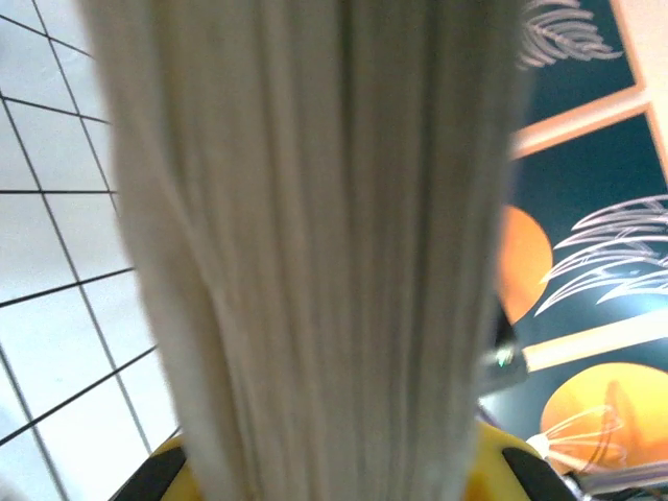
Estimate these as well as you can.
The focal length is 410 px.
how far away is the surface at 76,84 from the camera in this shot
52.2 centimetres
The surface at 54,39 or the surface at 309,194: which one is nearer the camera?
the surface at 309,194
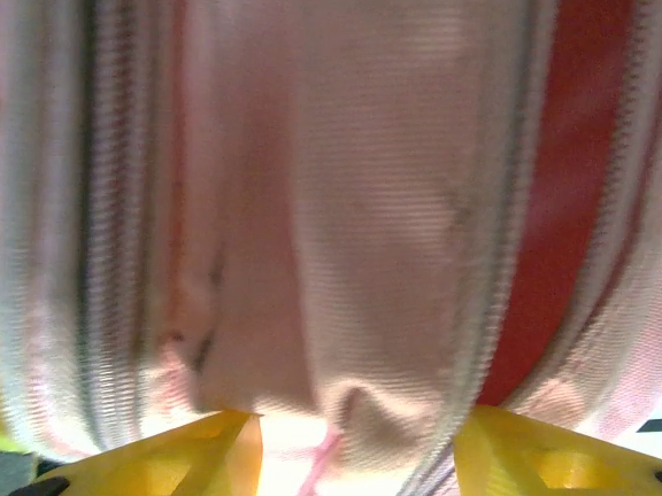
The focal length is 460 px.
how far away is the surface at 93,226 from the camera in this shot
7.8 centimetres
The surface at 303,426 or the surface at 112,465: which one is nearer the camera?
the surface at 112,465
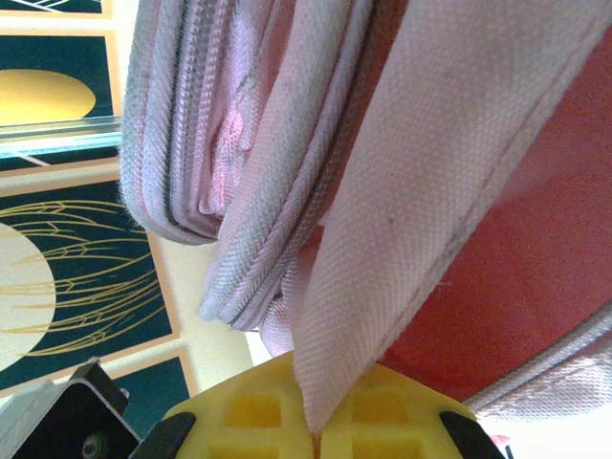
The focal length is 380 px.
how far away is the surface at 377,148 from the camera in this shot
5.0 centimetres
The surface at 363,432 or the surface at 62,143: which one is nearer the camera?
the surface at 363,432
